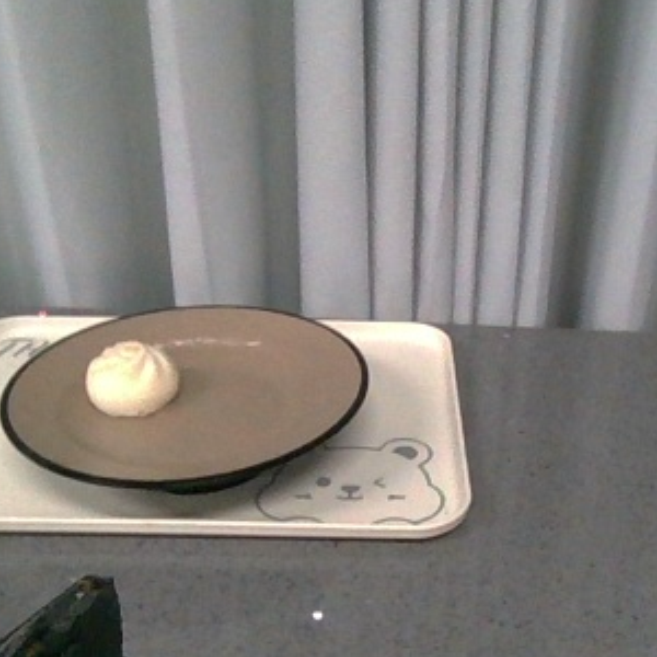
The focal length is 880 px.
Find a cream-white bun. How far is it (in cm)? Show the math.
Position in the image: (130, 382)
Endpoints: (86, 378), (178, 378)
Apparent span = 178 - 86 = 92 px
Physical span ≈ 5.7 cm
Depth = focal length · physical span / apparent span = 880 · 5.7 / 92 = 54.5 cm
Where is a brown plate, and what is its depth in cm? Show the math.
Position in the image: (270, 377)
Endpoints: (3, 399), (362, 399)
Apparent span = 362 - 3 = 359 px
Physical span ≈ 22.2 cm
Depth = focal length · physical span / apparent span = 880 · 22.2 / 359 = 54.4 cm
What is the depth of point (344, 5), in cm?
60.3
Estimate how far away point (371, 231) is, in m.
0.709
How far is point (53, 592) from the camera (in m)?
0.451
